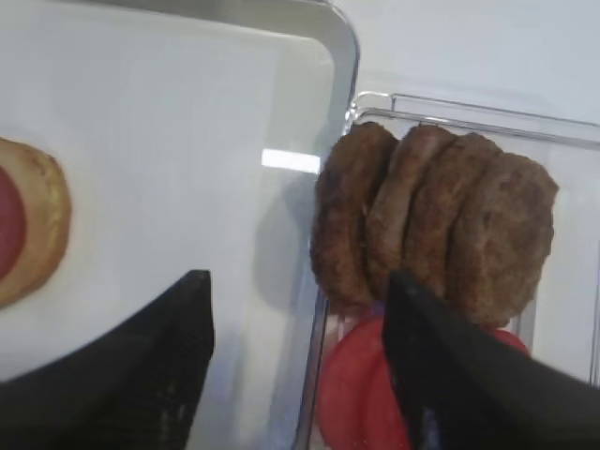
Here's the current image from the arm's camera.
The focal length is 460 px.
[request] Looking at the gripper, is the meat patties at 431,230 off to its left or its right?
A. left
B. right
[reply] B
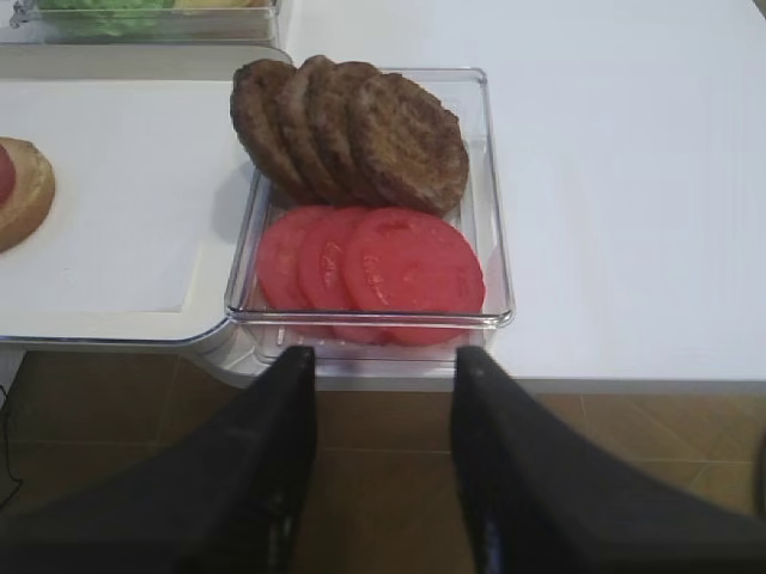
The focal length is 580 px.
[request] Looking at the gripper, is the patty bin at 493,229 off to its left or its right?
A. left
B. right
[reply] B
